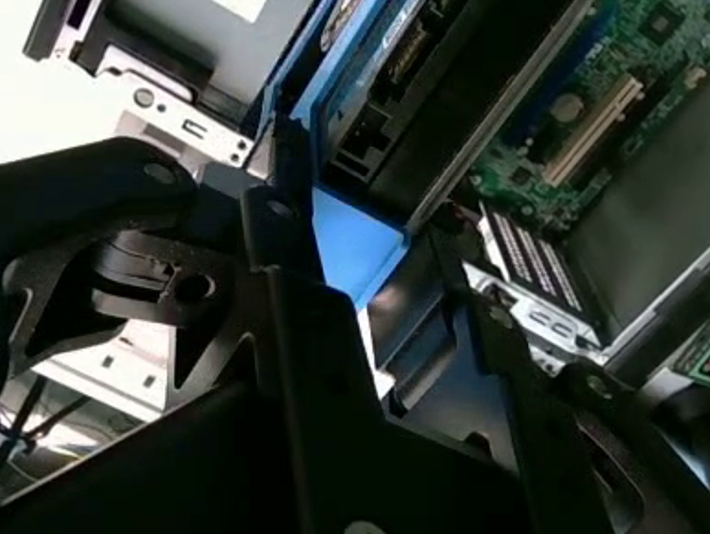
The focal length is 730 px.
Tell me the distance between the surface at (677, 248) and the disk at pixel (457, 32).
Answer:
31.2 cm
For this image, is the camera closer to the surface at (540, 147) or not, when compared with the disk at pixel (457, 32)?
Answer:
no
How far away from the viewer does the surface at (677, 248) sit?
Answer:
39.9 cm
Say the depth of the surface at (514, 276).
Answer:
43.2 cm
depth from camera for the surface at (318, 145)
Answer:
14.2 cm
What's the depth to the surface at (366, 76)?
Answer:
13.6 cm
